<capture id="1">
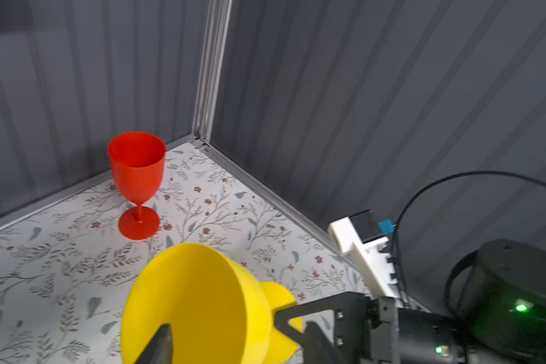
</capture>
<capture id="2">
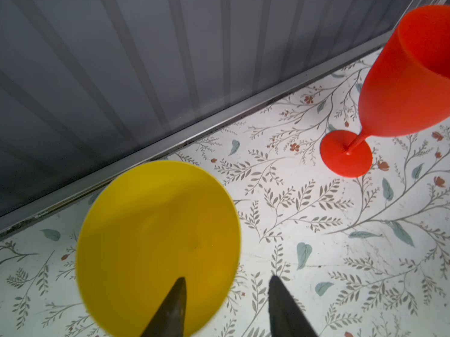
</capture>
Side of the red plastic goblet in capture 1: left.
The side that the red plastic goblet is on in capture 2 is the right.
